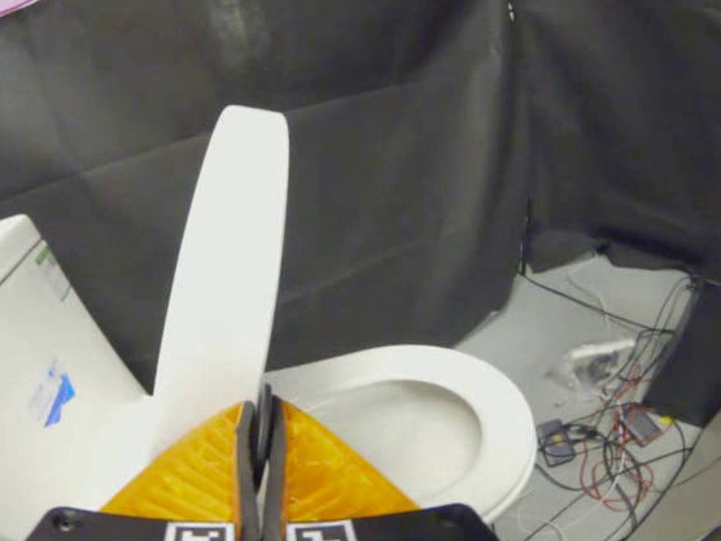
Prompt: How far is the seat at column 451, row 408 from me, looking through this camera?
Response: Depth: 0.468m.

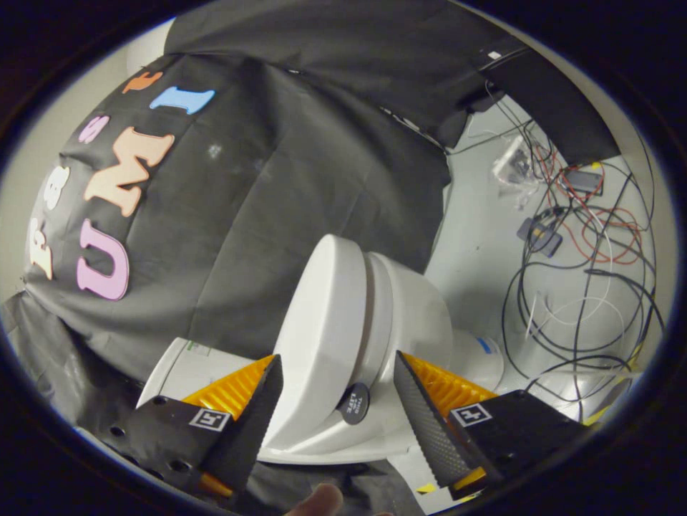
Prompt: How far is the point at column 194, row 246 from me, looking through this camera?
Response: Depth: 0.656m.

